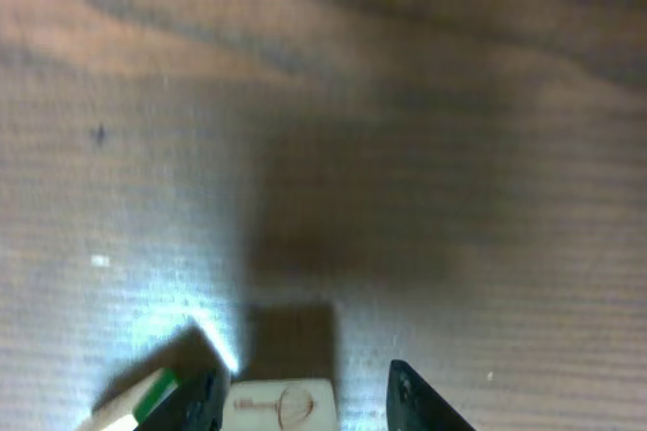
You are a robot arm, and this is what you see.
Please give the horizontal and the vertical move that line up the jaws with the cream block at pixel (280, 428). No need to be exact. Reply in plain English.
Needs 0 cm to the left and 1 cm down to point at the cream block at pixel (280, 428).
